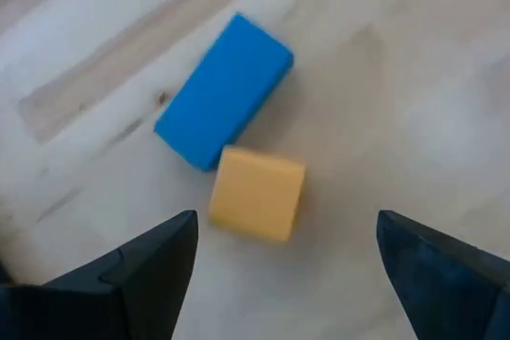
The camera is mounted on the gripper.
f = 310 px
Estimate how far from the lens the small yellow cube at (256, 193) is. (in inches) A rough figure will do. roughly 4 in
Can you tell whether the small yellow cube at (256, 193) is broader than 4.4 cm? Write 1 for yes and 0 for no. 0
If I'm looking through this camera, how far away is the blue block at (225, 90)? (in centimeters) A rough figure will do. roughly 12 cm
